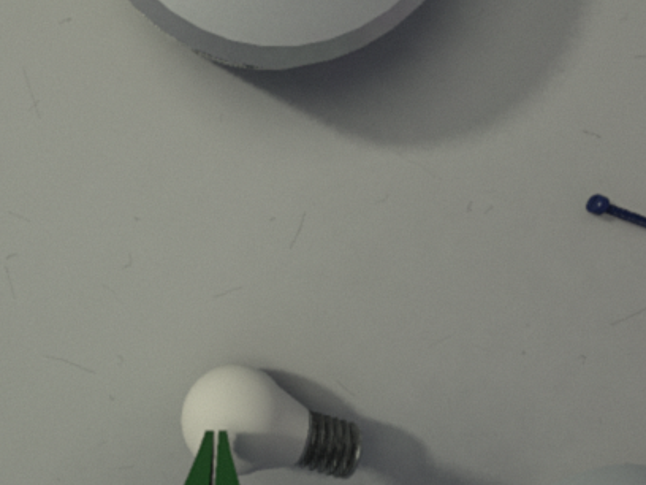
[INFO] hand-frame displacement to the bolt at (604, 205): 4.3 in to the right; 2.0 in up; 1.4 in forward
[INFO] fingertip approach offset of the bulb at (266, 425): 0.4 in
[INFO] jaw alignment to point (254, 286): 0.4 in to the right; 1.1 in up
